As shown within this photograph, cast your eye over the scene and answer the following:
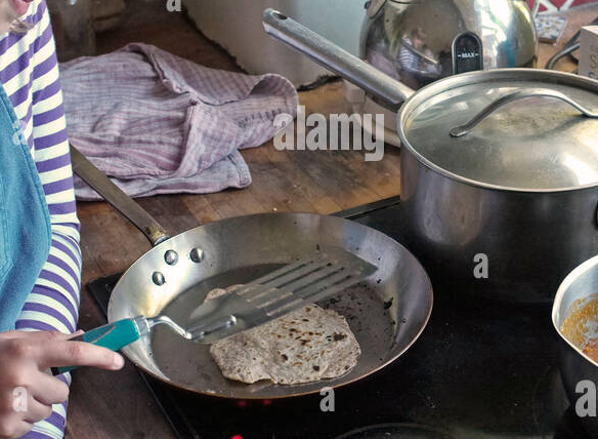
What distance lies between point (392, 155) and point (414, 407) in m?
0.42

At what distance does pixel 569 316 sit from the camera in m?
0.87

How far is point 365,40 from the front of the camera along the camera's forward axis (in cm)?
124

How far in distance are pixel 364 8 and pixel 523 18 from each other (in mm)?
234

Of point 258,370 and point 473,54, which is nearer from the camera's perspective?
point 258,370

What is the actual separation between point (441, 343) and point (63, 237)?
0.37 m

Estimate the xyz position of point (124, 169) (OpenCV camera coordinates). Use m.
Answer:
(-0.19, -0.05, 1.20)

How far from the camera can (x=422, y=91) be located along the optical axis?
1.02 m

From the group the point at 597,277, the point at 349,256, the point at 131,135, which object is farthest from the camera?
the point at 131,135

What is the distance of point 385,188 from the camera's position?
117 cm

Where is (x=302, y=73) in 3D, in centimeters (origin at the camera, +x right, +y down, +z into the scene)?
(0, -18, 137)

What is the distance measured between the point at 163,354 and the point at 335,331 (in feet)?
0.48

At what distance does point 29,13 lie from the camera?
101cm

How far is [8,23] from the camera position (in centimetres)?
87

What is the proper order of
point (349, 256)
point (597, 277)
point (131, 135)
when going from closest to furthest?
1. point (597, 277)
2. point (349, 256)
3. point (131, 135)

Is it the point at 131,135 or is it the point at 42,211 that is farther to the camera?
the point at 131,135

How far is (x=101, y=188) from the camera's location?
43.6 inches

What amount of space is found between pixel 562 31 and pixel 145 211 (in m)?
0.63

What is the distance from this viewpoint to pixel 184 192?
46.5 inches

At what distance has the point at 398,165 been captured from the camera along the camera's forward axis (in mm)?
1209

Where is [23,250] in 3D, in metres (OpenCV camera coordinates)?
(-0.25, 0.03, 1.00)

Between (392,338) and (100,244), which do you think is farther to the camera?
(100,244)

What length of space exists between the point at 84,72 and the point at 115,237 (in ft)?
1.07
